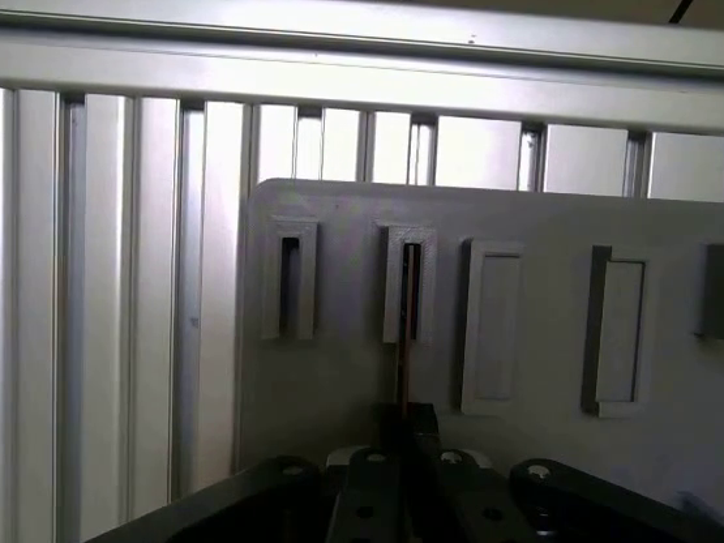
### Any idea how far the surface at (178,206) is from the grey fixture tray at (334,396), in centimeters? Round it.
roughly 8 cm

### If you stretched a string from the surface at (635,247) straight to the surface at (393,18), how long would it be, in centimeters? Round it.
roughly 11 cm

### Determine whether the grey fixture tray at (334,396) is positioned at a distance of less than 13 cm from the camera.
no

### Estimate the true distance between the surface at (592,240) and the surface at (338,4). Use centimeters. Round it.
roughly 12 cm

### Give me the direct distance from the surface at (512,94) to the surface at (525,342). Use centimeters. Round it.
roughly 9 cm

### Range to the surface at (525,342), in centimeters? Round it.
roughly 18 cm

### Work out how far the surface at (592,240) is from the camera's viewpoint. Use centimeters. Round it.
roughly 18 cm

